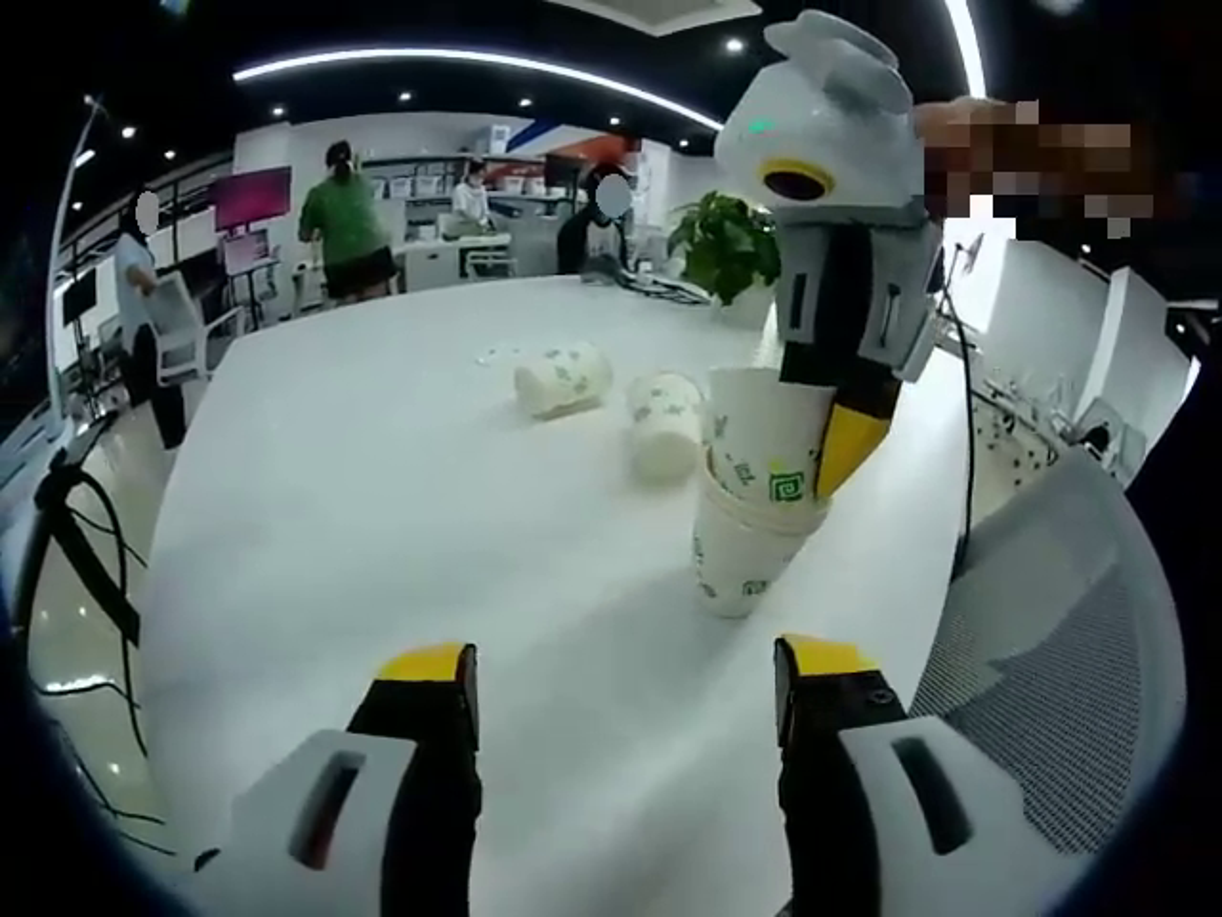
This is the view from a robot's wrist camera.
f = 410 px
The estimated width of the paper cup at column 569, row 377 is 6.5 centimeters.
Lengthwise, the paper cup at column 569, row 377 comes in at around 10.1 centimeters.
Comparing the potted plant at column 728, row 237 and the paper cup at column 569, row 377, the smaller distance from the camera belongs to the paper cup.
